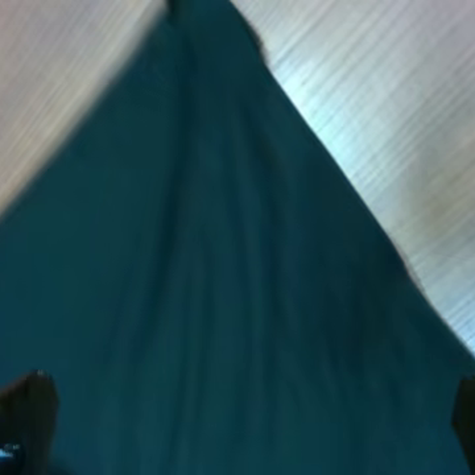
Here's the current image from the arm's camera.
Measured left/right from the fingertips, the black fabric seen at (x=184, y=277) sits 0.054 meters left.
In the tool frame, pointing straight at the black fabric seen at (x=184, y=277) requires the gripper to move down.
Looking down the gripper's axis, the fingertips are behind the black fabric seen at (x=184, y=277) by 0.203 meters.
